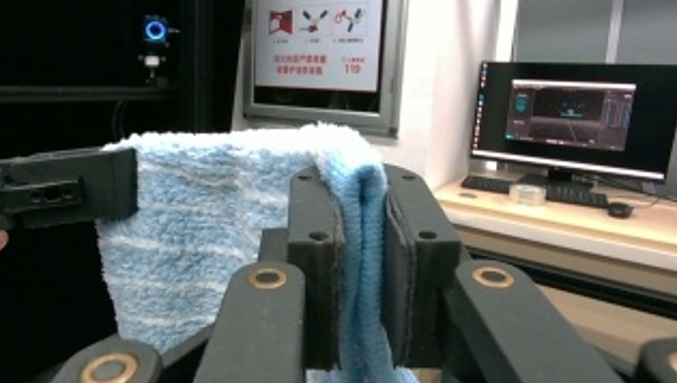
Question: Which one is closer to the lens, the towel at (x=213, y=229) or the poster at (x=321, y=3), in this image?
a) the poster b) the towel
Answer: b)

Question: How far is the poster at (x=321, y=3) away from the spot at (x=553, y=237)?
a) 1.6ft b) 0.8ft c) 3.2ft d) 0.4ft
Answer: c)

Question: Give me the range from the camera to the spot at (x=461, y=147).
a) 49.4ft b) 11.5ft c) 5.5ft d) 23.8ft
Answer: c)

Question: From the towel at (x=213, y=229), how far is the spot at (x=355, y=345)?
a) 0.3ft b) 0.2ft
Answer: a)

